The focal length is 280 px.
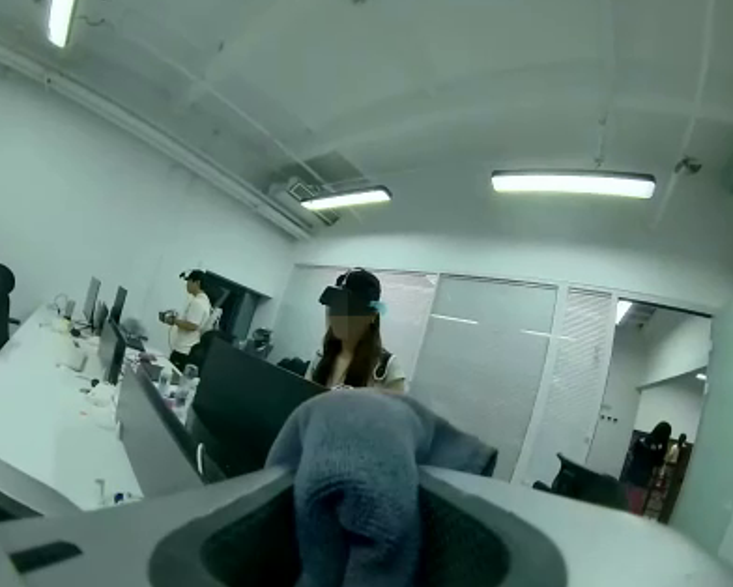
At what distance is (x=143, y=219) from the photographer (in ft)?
8.919

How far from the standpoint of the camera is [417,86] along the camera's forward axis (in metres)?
2.213

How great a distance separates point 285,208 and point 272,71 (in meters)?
1.846

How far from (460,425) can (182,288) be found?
11.532 feet

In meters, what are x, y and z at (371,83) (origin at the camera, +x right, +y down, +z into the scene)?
(0.052, -1.893, 2.274)

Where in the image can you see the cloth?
(359,492)

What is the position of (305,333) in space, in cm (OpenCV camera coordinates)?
(-80.2, 52.3, 363.0)

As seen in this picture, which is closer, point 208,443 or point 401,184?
point 208,443

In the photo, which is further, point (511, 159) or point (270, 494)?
point (511, 159)

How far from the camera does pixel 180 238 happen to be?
10.146 ft

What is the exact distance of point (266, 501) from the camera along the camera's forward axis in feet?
0.211

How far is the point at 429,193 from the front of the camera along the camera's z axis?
332.4 cm

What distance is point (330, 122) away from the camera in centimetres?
286.9

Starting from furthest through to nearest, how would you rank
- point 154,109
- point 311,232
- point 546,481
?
point 311,232, point 154,109, point 546,481

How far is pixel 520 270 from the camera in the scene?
2.452 meters

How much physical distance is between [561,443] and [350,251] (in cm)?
311.3

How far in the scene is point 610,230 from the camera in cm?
210.5

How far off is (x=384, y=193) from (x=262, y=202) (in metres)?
1.807
